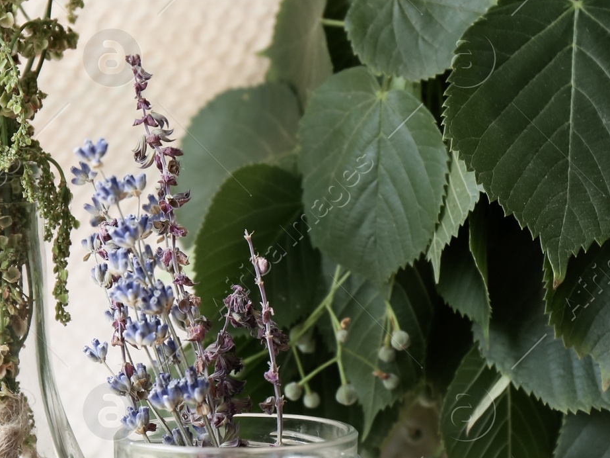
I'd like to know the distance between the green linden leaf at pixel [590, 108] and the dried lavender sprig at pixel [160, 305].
13.9 cm.

